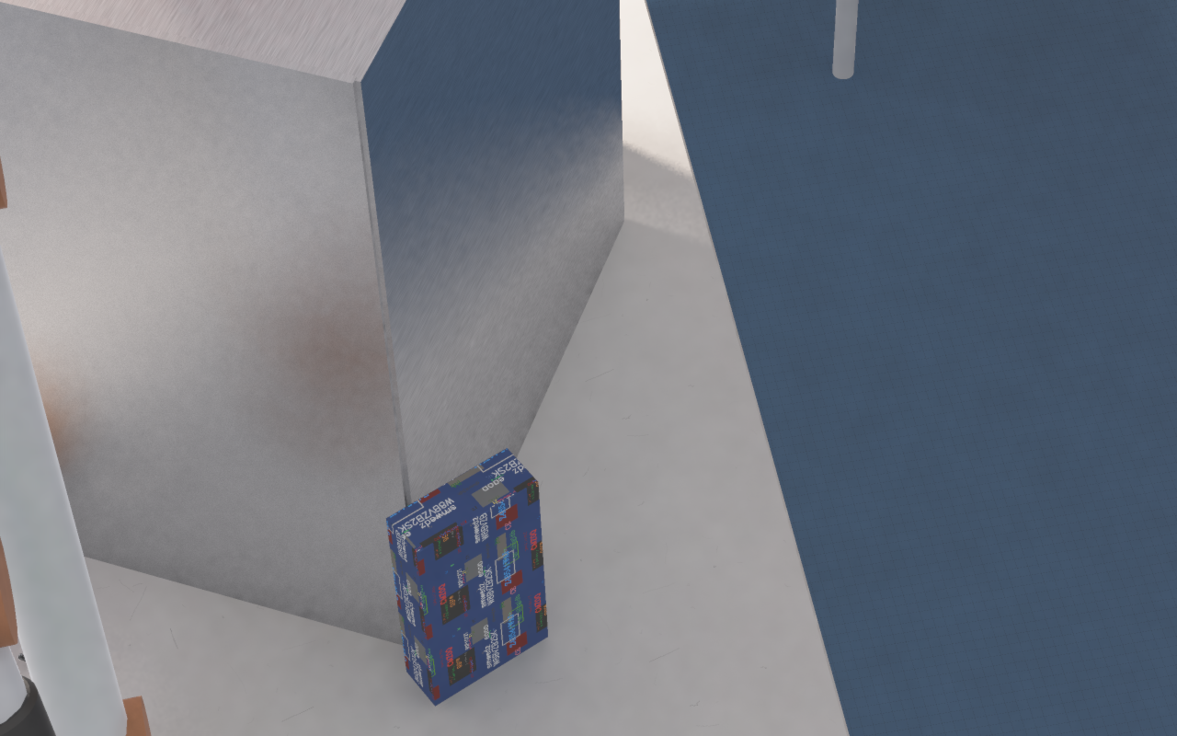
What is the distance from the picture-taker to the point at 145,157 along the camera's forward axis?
5.651 ft

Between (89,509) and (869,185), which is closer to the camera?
(89,509)

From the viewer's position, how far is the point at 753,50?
377.9 centimetres

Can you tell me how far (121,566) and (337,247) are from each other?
47.6cm

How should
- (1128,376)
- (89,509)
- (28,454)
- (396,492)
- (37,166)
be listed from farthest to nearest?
(1128,376) → (89,509) → (396,492) → (37,166) → (28,454)

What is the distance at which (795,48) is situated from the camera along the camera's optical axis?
3.779 meters

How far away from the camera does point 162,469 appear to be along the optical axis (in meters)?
1.982

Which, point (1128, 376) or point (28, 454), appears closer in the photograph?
point (28, 454)

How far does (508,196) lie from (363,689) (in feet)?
1.213

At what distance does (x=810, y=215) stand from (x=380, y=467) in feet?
5.794

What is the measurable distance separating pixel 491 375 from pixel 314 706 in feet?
0.875

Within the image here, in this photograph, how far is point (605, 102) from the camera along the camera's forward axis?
215.8 centimetres

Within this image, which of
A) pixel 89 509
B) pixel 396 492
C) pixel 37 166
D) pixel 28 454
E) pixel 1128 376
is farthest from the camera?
pixel 1128 376

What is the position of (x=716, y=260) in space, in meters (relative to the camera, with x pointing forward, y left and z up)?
(2.282, -0.103, 0.086)

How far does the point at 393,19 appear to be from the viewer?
164.0cm

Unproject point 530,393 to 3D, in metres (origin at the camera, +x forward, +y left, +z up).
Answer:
(2.150, 0.044, -0.019)

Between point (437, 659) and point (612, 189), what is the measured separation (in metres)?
0.455

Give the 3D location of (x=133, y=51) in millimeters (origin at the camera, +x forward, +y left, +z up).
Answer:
(1651, 264, 184)

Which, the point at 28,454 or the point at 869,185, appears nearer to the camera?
the point at 28,454

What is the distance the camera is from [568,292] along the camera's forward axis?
86.22 inches

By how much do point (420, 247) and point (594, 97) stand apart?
1.209 feet

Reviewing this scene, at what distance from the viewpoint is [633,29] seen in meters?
2.454

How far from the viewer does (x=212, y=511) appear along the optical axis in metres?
2.002
